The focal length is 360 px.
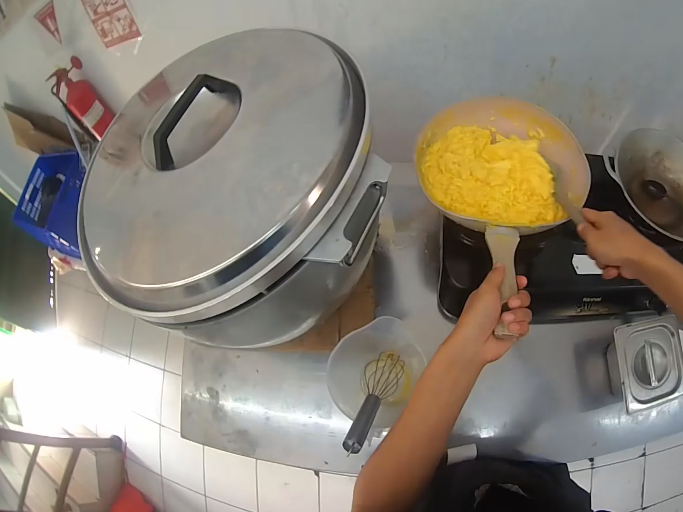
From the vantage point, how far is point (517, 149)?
544 mm

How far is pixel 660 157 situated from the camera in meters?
0.521

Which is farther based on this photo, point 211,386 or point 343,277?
point 211,386

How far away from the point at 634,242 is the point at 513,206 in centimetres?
24.1

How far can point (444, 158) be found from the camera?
1.929 feet

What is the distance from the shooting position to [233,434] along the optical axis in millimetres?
671

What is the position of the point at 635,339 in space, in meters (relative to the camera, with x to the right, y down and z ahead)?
(0.525, 0.176, 0.479)

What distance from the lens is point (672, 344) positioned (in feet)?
1.476

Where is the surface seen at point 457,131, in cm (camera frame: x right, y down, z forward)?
(21.4, -23.9, 62.1)

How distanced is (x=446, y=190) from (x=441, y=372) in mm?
313

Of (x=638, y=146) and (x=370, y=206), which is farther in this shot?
(x=638, y=146)

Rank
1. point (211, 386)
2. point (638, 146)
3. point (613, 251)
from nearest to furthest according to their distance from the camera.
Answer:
point (613, 251)
point (638, 146)
point (211, 386)

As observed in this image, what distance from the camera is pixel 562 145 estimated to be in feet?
1.798

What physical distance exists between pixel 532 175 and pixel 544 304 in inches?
12.44

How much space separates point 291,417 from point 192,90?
23.16 inches

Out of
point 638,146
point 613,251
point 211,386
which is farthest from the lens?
point 211,386

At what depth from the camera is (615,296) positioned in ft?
2.020

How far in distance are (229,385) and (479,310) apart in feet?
1.864

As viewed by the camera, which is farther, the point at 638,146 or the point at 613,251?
the point at 638,146

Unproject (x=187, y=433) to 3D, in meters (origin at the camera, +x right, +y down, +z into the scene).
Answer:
(-0.386, 0.399, 0.694)

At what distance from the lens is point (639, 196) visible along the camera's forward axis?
1.799 feet

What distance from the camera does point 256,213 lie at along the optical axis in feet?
1.105

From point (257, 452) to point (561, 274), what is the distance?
2.539 feet
